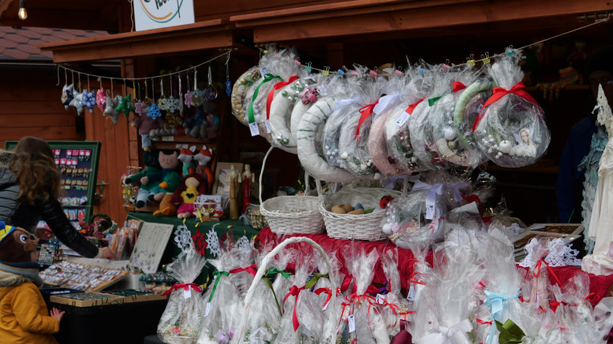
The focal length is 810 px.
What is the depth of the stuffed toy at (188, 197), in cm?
640.2
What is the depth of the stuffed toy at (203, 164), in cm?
659.4
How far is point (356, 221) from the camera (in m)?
4.012
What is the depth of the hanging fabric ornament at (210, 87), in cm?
591.8
